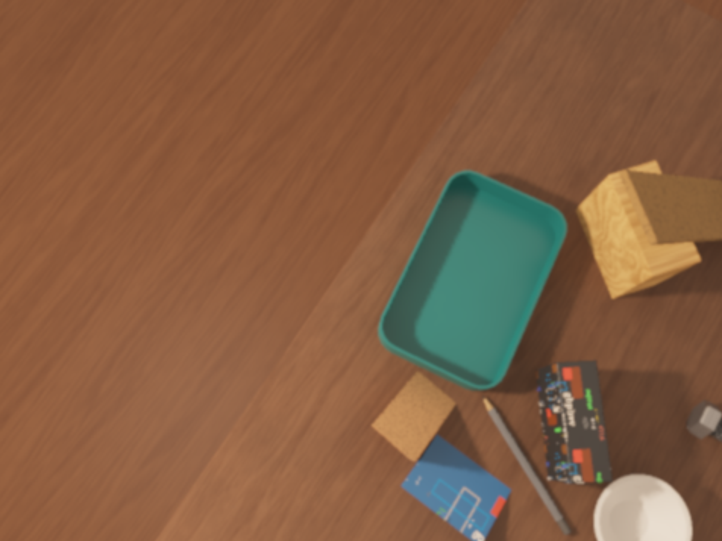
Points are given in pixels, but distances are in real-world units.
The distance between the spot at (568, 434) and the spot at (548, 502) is 3.5 inches.
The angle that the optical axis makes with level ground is 76°.
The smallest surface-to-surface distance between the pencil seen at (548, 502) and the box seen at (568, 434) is 0.3 inches.
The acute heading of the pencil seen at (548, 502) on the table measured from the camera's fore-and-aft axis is 32°.
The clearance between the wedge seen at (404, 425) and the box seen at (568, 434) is 3.2 inches.
